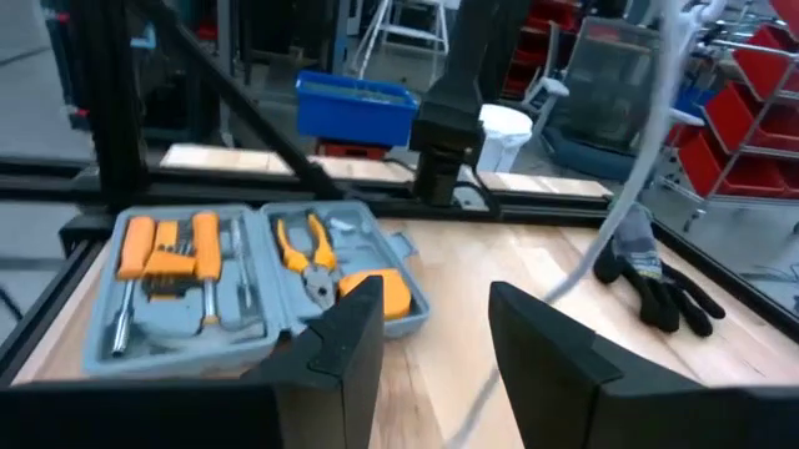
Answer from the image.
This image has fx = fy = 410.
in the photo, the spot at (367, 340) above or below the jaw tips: Below
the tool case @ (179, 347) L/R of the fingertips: Left
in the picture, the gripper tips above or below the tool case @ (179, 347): Above
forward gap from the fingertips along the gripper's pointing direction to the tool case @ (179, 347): 132 mm
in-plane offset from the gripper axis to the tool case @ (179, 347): Left: 163 mm / down: 118 mm
